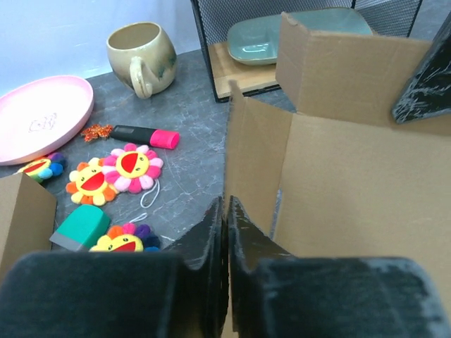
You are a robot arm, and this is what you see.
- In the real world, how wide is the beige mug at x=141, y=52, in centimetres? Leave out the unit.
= 9.6
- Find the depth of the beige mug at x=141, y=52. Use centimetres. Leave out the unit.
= 38.3
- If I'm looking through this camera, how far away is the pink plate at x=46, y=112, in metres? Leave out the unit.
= 0.460
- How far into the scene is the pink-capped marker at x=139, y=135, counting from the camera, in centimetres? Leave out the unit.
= 38.1
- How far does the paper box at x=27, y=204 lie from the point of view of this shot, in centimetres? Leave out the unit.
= 28.6
